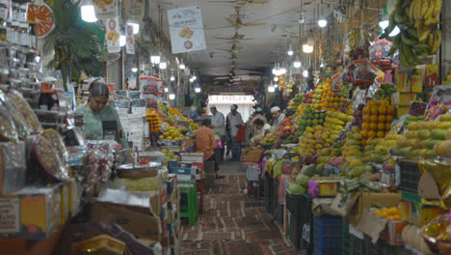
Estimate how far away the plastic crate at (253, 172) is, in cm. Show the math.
Endpoints: (252, 163), (252, 181)
Real size ≈ 35.8 cm
Apparent size = 181 - 163 = 18 px
Focal length ≈ 450 px
Distance = focal length × real size / apparent size = 450 × 35.8 / 18 = 895.0 cm
